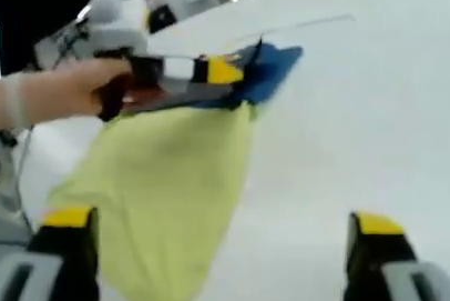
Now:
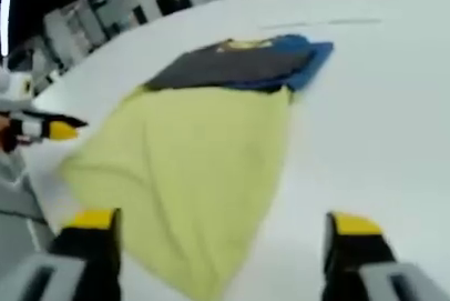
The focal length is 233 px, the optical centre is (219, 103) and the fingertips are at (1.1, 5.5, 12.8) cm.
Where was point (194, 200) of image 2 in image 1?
[158, 224]
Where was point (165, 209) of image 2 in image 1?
[133, 233]
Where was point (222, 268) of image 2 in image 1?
[183, 288]
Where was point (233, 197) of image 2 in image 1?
[193, 219]
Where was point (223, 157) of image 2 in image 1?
[185, 179]
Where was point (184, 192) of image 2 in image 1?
[150, 217]
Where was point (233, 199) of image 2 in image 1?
[193, 221]
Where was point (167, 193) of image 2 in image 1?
[136, 218]
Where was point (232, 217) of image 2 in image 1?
[192, 239]
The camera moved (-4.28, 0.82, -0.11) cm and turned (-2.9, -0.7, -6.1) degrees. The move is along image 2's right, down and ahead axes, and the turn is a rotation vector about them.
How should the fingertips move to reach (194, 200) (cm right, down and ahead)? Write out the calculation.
Same point in image 1: (158, 224)
Lens distortion: too large to triangulate
Depth ≈ 19.9 cm
Right of the camera ≈ -2.2 cm
Down from the camera ≈ 8.9 cm
Offset = (right, down, depth) − fingertips = (-2.2, 8.9, 19.9) − (1.1, 5.5, 12.8) = (-3.3, 3.4, 7.1) cm
Would the fingertips close on that exact spot? no
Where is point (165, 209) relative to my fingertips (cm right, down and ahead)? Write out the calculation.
Same point in image 1: (133, 233)
Lens distortion: too large to triangulate
Depth ≈ 19.8 cm
Right of the camera ≈ -5.0 cm
Down from the camera ≈ 9.9 cm
Offset = (right, down, depth) − fingertips = (-5.0, 9.9, 19.8) − (1.1, 5.5, 12.8) = (-6.1, 4.4, 7.0) cm
Would the fingertips close on that exact spot? no
